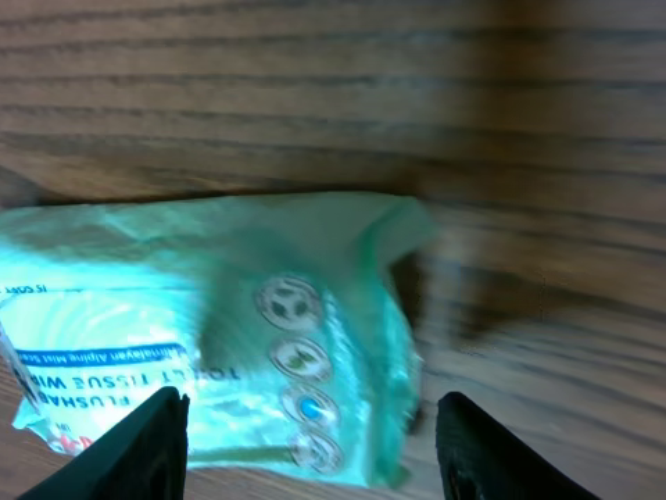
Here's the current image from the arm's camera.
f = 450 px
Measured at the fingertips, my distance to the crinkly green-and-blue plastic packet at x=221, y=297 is 3.2 centimeters.
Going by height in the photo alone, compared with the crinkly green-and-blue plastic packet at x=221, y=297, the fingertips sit lower.
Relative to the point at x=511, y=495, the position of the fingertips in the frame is higher.
